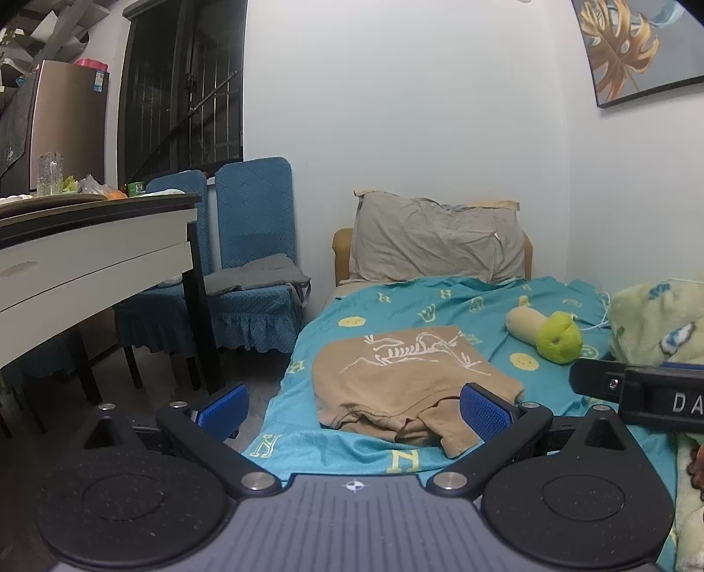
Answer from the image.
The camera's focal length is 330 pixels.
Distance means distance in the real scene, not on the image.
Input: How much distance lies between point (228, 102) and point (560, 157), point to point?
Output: approx. 1604 mm
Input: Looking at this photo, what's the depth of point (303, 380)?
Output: approx. 579 mm
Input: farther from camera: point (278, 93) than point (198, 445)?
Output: yes
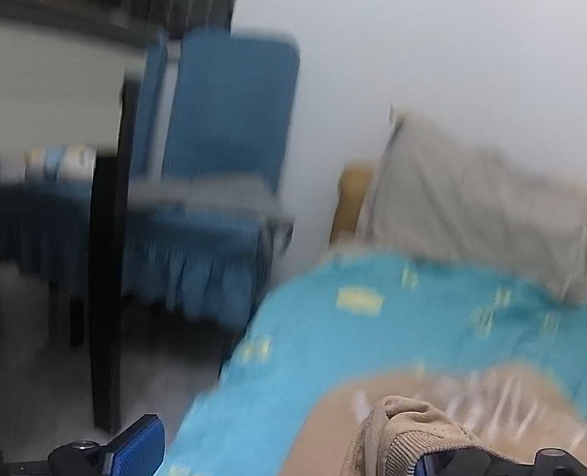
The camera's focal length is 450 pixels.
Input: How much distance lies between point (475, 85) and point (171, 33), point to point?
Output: approx. 965 mm
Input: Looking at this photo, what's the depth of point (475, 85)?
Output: approx. 1139 mm
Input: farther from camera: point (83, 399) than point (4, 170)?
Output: no
